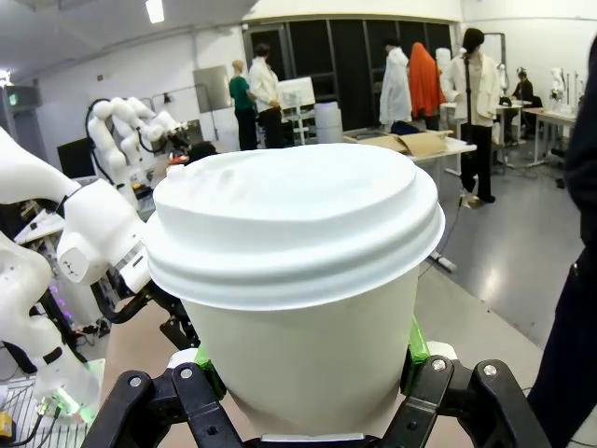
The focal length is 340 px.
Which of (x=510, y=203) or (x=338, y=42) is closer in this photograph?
(x=510, y=203)

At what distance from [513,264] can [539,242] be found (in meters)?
0.492

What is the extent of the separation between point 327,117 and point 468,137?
2.191 metres

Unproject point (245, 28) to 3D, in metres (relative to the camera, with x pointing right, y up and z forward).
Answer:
(-0.951, 3.677, 5.369)

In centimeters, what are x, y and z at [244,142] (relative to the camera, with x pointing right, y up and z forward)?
(-75.5, 126.1, 466.8)

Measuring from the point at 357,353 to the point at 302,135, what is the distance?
487.5 centimetres

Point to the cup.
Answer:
(298, 309)

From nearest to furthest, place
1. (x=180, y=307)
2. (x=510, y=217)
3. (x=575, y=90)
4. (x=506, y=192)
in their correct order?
(x=180, y=307), (x=510, y=217), (x=506, y=192), (x=575, y=90)

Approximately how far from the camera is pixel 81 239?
1.433 feet

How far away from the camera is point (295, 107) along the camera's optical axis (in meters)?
5.012

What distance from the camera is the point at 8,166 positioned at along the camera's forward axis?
1.393 feet

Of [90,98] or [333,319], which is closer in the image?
[333,319]

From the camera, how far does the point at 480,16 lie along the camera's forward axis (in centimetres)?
499.3

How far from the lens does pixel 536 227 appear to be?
2.552 m

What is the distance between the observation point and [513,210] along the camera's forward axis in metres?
2.913

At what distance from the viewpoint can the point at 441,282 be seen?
6.848 feet

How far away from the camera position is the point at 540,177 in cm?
356.7

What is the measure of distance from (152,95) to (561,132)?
6.823 m
